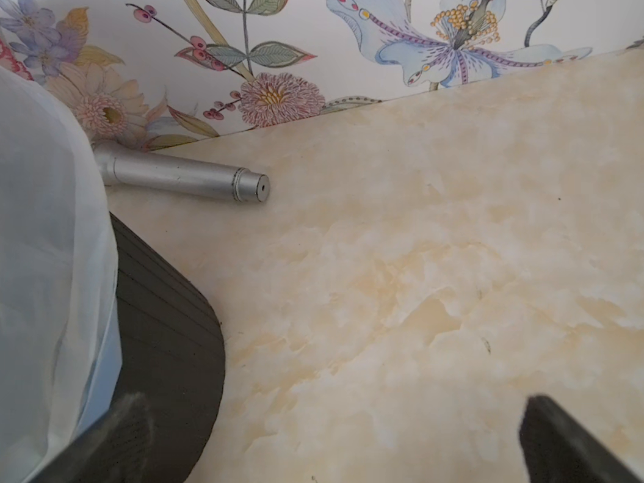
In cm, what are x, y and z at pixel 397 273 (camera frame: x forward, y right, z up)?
(33.0, 6.0, -2.2)

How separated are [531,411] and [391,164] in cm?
29.4

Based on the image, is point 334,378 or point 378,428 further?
point 334,378

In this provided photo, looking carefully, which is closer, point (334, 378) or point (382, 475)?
point (382, 475)

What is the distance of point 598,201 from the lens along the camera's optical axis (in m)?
0.30

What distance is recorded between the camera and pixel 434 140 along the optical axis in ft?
1.21

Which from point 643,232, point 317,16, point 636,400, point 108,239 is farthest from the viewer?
point 317,16

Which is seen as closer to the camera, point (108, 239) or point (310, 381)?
point (108, 239)

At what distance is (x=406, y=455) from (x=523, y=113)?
0.28m

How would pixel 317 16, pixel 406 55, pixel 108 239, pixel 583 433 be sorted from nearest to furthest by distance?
pixel 583 433 < pixel 108 239 < pixel 317 16 < pixel 406 55

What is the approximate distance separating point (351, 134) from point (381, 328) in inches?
7.13

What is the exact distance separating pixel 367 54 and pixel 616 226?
0.775 ft

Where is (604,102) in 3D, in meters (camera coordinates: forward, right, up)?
(0.333, 0.241, 0.111)

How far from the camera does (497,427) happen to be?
0.27 m

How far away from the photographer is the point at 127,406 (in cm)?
9.5

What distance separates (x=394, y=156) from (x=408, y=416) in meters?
0.20

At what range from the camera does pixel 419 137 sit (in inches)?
14.77

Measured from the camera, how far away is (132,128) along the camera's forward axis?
445 millimetres

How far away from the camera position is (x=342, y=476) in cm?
28.6

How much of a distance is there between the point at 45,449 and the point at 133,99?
336 millimetres

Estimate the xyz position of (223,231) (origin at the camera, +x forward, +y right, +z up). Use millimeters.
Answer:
(399, -94, 12)

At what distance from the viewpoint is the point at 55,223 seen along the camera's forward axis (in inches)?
6.49

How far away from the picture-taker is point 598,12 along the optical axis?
316mm
